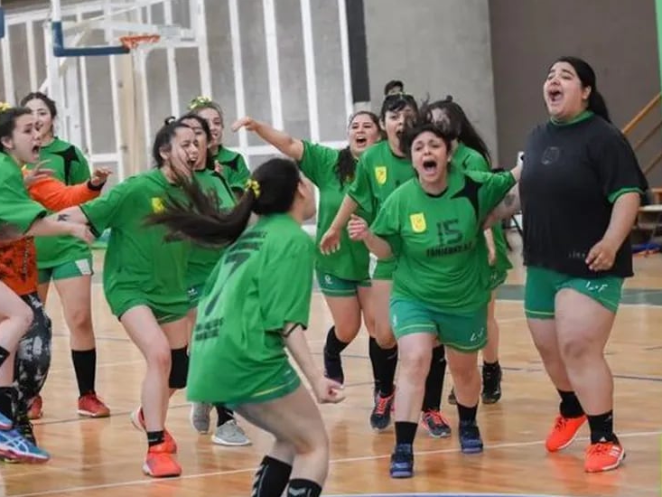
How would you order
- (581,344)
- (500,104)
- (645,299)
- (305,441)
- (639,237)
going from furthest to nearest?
(500,104) > (639,237) > (645,299) > (581,344) > (305,441)

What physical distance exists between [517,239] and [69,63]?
9.62 metres

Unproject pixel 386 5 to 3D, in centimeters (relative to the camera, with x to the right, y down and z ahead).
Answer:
(72, -319, 3269)

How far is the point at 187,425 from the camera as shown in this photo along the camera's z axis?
1379 centimetres

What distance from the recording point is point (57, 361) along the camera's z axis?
61.3 feet

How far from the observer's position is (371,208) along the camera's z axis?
13.2 meters

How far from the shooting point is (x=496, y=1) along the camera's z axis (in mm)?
32776

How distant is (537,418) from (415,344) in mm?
2093

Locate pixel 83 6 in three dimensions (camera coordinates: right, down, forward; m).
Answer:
(-3.52, -3.44, 35.35)

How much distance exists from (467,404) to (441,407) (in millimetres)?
2126

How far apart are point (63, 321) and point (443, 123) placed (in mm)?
12210

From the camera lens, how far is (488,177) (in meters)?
11.7

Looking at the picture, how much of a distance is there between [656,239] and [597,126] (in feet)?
56.0

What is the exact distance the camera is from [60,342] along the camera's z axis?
825 inches

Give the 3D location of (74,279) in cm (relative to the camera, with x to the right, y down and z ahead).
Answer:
(-147, 18, 1426)

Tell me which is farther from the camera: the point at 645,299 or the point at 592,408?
the point at 645,299

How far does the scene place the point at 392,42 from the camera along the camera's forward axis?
32.8m

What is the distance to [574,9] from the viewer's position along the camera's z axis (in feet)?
101

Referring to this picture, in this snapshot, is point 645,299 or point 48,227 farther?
point 645,299

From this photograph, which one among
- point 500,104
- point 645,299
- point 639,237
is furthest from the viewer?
point 500,104

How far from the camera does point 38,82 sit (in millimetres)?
39623

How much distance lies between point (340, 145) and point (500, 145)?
7.01 ft

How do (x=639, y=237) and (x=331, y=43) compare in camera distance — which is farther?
(x=331, y=43)
